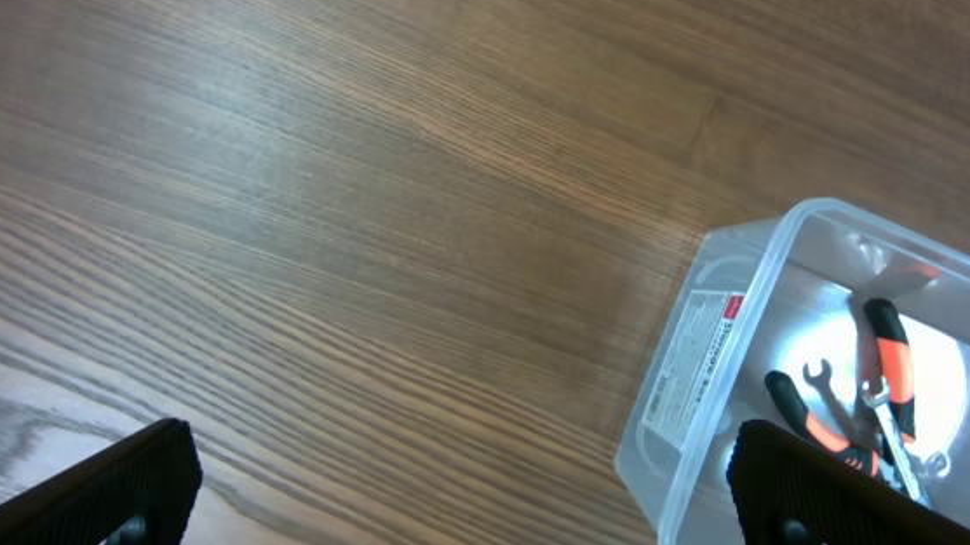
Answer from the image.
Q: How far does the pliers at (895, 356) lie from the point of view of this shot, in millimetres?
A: 344 mm
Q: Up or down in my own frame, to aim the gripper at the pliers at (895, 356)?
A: down
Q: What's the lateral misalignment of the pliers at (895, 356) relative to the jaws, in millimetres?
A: 262 mm to the right
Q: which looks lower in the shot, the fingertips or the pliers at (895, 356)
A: the fingertips
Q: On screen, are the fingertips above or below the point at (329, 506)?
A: above
